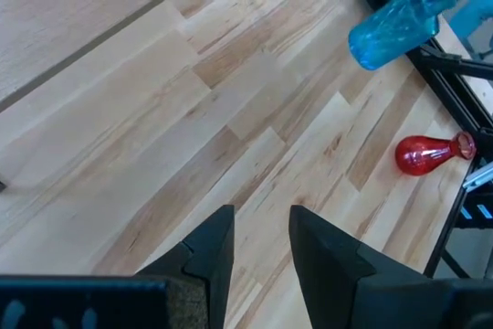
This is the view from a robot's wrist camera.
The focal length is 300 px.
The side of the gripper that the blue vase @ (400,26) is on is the right.
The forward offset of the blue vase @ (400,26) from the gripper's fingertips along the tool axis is 291 mm.
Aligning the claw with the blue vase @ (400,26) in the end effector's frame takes 181 mm right and 94 mm up.
